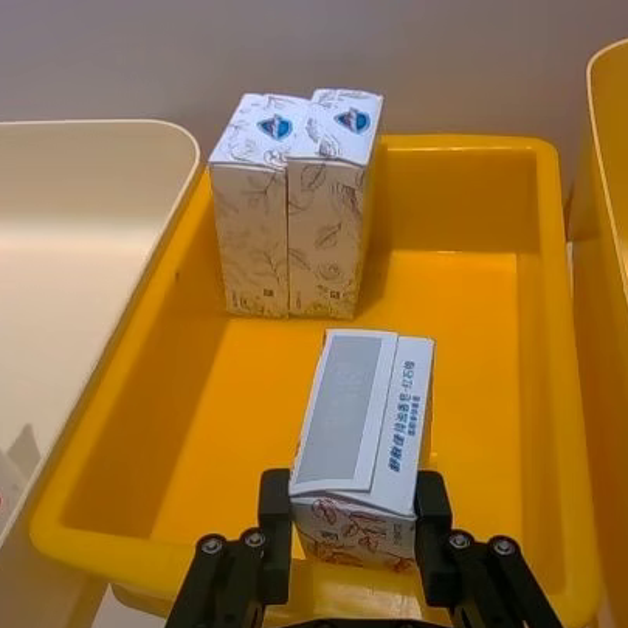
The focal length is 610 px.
Input: Measure the width of the white carton near (352, 481) from the image. Measure in mm.
Output: 33 mm
